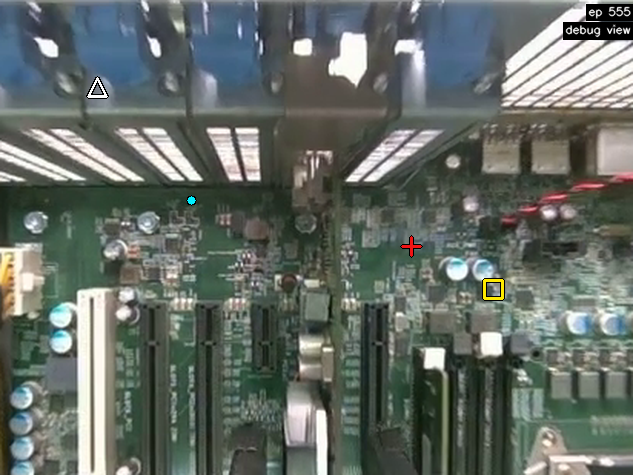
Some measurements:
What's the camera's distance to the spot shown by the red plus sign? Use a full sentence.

Seen from the camera, the spot shown by the red plus sign lies at a depth of 23.0 cm.

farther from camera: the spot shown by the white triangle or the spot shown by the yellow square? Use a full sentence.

Out of the spot shown by the white triangle and the spot shown by the yellow square, the one further from the camera is the spot shown by the yellow square.

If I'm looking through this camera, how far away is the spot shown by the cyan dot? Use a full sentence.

In camera coordinates, the spot shown by the cyan dot has a depth of 22.5 cm.

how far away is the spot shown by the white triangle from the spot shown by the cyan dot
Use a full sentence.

Going straight from the spot shown by the cyan dot to the spot shown by the white triangle covers 11.0 cm.

